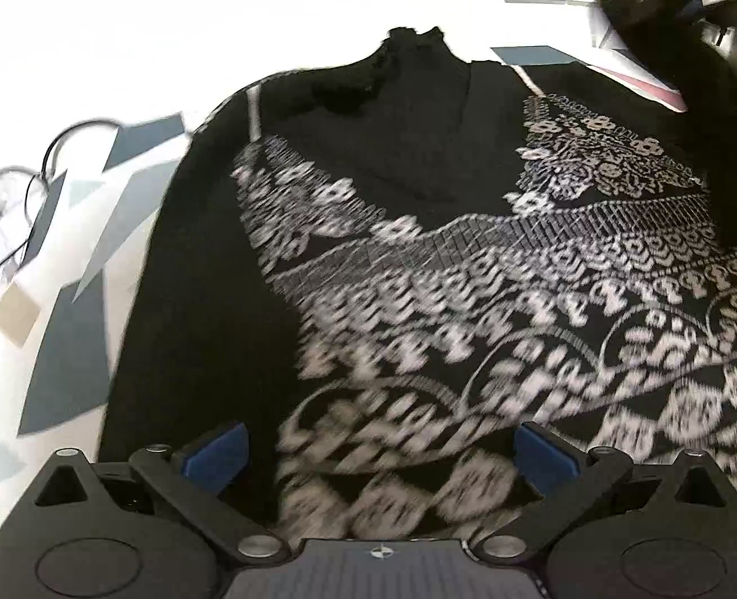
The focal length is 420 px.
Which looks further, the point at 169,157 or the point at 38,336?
the point at 169,157

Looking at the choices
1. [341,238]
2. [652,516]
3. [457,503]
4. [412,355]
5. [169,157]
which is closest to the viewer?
[652,516]

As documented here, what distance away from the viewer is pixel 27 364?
253 millimetres

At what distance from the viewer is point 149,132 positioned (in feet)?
1.41

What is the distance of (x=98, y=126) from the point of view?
1.430ft

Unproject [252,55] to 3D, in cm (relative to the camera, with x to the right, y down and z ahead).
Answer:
(-14.0, -29.3, 42.6)

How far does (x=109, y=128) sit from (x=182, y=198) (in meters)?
0.31

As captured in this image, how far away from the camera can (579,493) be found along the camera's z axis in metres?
0.07

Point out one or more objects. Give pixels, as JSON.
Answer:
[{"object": "black sleeve", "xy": [715, 100]}]

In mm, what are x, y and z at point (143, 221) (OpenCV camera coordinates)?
(-194, -69, 321)

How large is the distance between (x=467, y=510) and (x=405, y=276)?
0.384 ft

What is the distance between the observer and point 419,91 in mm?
323

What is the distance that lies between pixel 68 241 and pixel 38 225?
98 millimetres

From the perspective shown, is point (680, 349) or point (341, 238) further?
point (341, 238)

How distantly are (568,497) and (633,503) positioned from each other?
2.1cm

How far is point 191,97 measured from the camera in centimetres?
45.6

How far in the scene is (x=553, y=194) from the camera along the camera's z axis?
23.2cm

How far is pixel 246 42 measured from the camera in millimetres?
412
